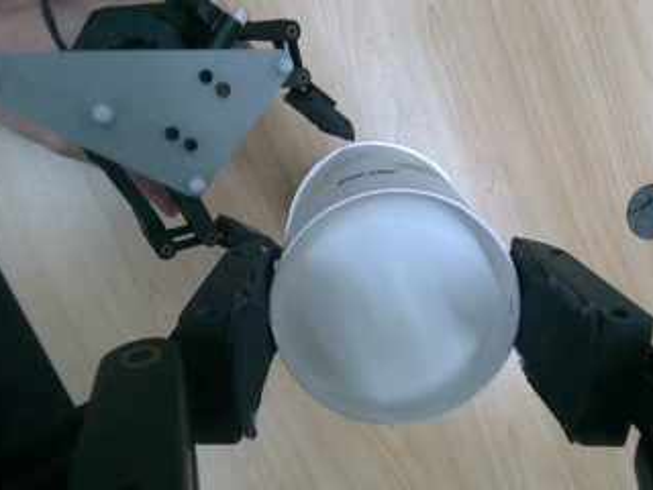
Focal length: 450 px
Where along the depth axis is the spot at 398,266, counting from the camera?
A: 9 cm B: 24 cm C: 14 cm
A
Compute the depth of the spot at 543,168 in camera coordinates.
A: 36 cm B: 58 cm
A
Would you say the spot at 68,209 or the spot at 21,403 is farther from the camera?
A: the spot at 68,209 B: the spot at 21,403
B
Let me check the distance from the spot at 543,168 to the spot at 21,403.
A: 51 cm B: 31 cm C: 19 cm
A
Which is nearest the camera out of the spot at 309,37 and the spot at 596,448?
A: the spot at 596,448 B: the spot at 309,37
B
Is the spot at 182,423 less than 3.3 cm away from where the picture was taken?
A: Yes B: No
B
